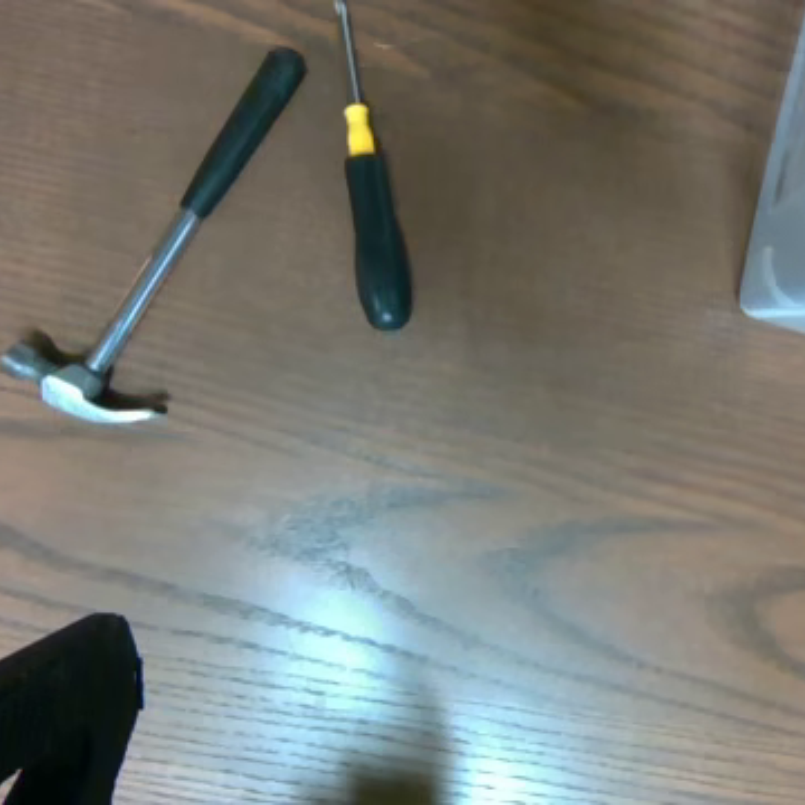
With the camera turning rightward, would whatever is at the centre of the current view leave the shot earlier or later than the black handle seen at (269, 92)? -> Later
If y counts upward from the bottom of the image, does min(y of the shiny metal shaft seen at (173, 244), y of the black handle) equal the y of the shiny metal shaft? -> Yes
